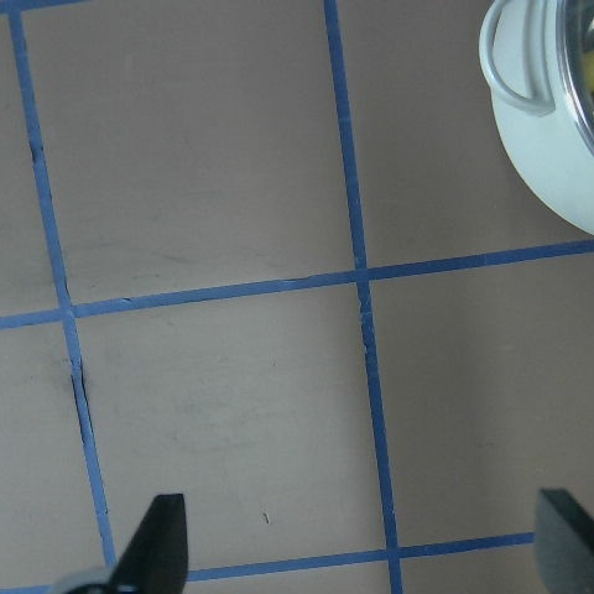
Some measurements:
Ignoring sideways offset, the pot near (x=568, y=186) is ahead of the fingertips along the gripper's axis by 20.9 cm.
Relative to where the jaws point in the wrist view, the pot near (x=568, y=186) is 10.7 cm up.
To center on the pot near (x=568, y=186), the arm must translate right.
